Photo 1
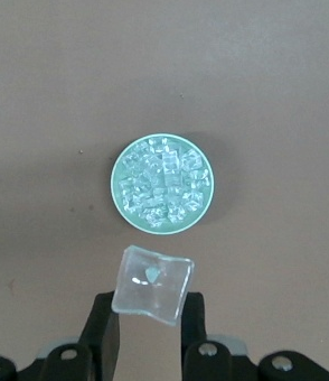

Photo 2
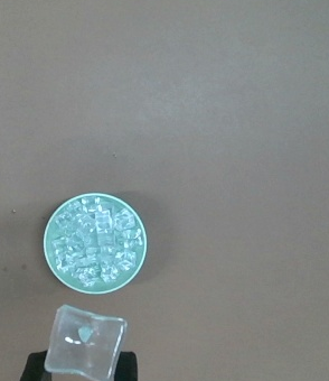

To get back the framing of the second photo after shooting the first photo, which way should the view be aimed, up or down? Up
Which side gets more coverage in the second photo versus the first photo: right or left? Right
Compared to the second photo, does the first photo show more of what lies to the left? Yes
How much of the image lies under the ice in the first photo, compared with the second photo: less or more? More
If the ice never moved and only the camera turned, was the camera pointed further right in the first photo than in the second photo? No
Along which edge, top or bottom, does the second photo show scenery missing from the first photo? Top
